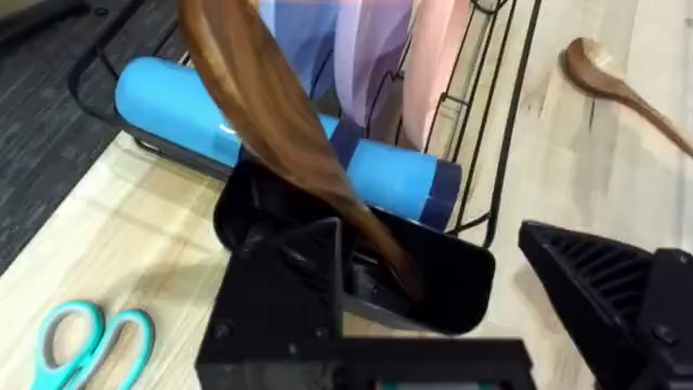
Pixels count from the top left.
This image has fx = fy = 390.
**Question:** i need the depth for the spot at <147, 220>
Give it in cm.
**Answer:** Roughly 32.8 cm.

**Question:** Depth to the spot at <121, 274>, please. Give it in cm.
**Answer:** Roughly 31.0 cm.

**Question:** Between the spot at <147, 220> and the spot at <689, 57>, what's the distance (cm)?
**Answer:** Roughly 68.0 cm.

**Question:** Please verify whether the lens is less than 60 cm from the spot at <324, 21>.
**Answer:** Yep.

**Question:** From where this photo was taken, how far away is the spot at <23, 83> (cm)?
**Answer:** Roughly 124.7 cm.

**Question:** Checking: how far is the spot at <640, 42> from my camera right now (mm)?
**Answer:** Roughly 515 mm.

